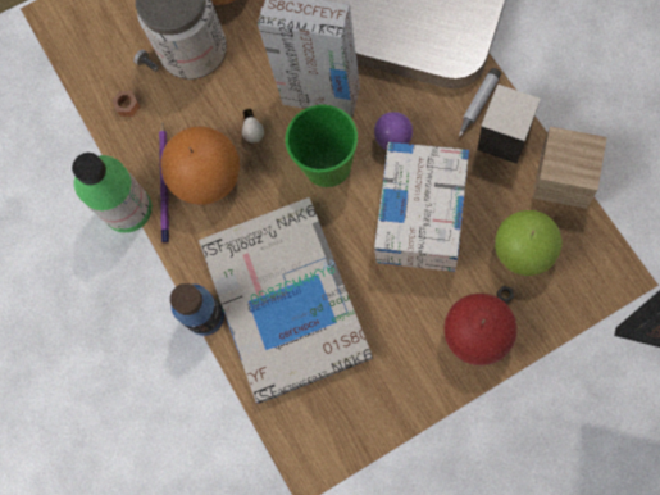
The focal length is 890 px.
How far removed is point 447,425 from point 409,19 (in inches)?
18.33

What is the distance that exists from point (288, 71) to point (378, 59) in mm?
121

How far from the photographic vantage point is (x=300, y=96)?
38.93 inches

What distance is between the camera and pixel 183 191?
94.1 centimetres

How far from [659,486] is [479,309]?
252 millimetres

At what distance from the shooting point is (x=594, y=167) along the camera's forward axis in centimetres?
90.7

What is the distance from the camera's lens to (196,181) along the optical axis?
3.053ft

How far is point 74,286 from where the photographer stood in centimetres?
98.2

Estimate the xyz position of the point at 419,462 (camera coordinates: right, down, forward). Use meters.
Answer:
(0.091, 0.218, 0.898)

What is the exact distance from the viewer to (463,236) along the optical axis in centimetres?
96.0

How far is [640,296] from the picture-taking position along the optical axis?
0.93m

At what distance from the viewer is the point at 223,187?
947mm

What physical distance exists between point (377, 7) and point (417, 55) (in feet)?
0.26

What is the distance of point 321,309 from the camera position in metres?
0.93

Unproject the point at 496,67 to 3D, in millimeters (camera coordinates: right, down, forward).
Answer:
(190, -205, 1012)

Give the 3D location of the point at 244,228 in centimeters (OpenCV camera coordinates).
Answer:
(-9.3, -2.0, 96.4)
